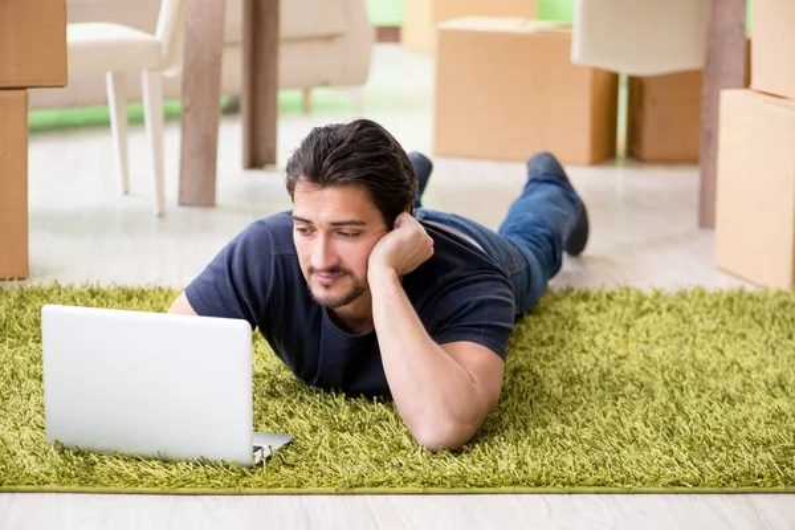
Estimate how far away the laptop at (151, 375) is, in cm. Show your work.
Endpoints: (45, 416), (291, 436)
Actual size ≈ 29.8 cm
Size in the image = √((291 - 45)² + (436 - 416)²) = 247 px
Focal length ≈ 2370 px
Distance = focal length · actual size / size in the image = 2370 · 29.8 / 247 = 285.9 cm
